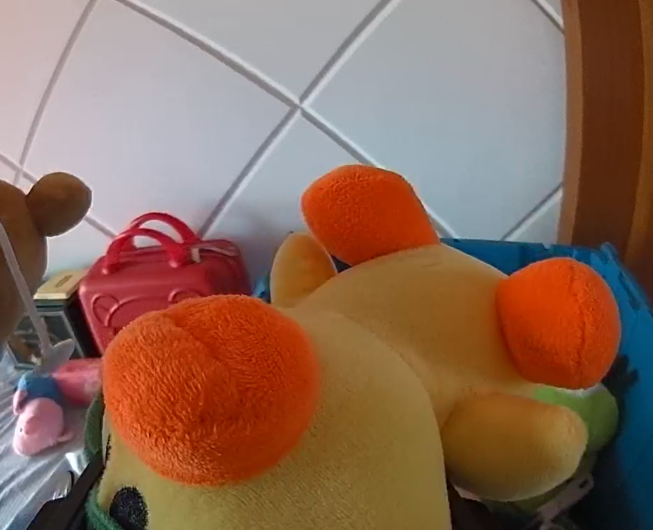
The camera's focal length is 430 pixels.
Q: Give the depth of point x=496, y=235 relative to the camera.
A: That's 743 millimeters.
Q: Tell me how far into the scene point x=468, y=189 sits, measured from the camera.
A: Close to 712 millimeters.
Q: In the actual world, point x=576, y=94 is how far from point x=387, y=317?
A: I get 612 millimeters.
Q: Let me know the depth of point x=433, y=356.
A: Depth: 108 millimeters.
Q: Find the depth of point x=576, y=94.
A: Around 526 millimeters.
